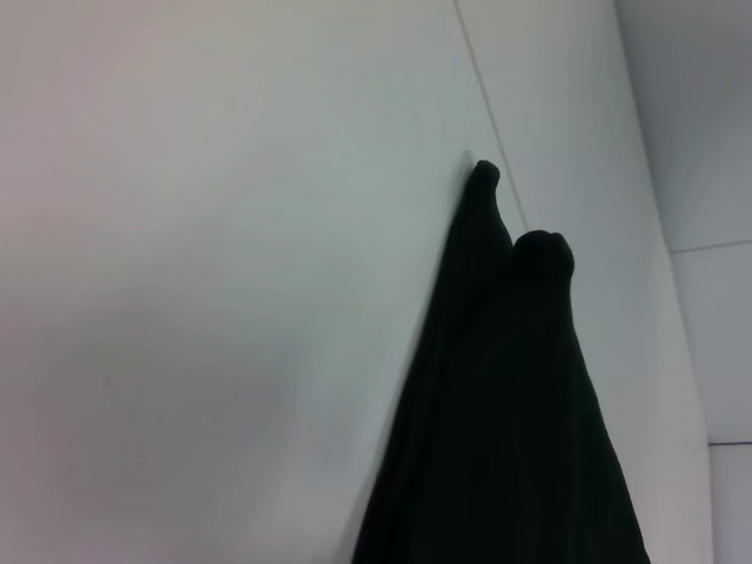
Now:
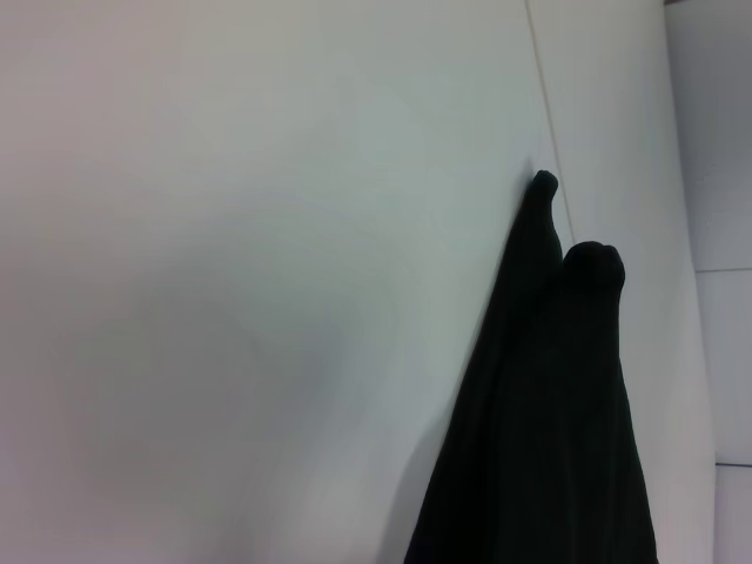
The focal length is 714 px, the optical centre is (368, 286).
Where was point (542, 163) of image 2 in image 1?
[481, 154]
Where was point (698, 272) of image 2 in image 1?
[673, 253]
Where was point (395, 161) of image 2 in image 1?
[300, 160]
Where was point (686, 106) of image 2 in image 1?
[644, 87]
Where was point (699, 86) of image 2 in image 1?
[655, 66]
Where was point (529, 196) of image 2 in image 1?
[469, 188]
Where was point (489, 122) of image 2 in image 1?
[416, 114]
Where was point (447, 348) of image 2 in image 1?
[382, 355]
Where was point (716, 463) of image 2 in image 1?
[708, 443]
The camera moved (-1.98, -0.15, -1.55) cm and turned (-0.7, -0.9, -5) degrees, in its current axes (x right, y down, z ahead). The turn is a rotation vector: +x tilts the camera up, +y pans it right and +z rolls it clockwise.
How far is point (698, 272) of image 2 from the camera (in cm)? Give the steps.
Match in image 1: (673, 253)
Lens distortion: small
Corrected for the turn = (673, 253) rotated by (0.7, 0.9, 5) degrees = (689, 271)
Parallax in x = 689 - 698 = -9 px, too small to triangulate
Depth ≈ 101.4 cm
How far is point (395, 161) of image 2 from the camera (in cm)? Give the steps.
Match in image 1: (300, 160)
Lens distortion: small
Corrected for the turn = (300, 160) rotated by (0.7, 0.9, 5) degrees = (323, 146)
Parallax in x = 323 - 395 = -72 px
Pixels from centre = 323 - 368 = -45 px
Depth = (focal length * move right - pixels from centre * move ahead) / parallax = (714 * (-1.98) - (-45) * (-1.55)) / (-72) = (-1413.72 - 69.75) / (-72) = -1483.47 / (-72) = 20.6 cm
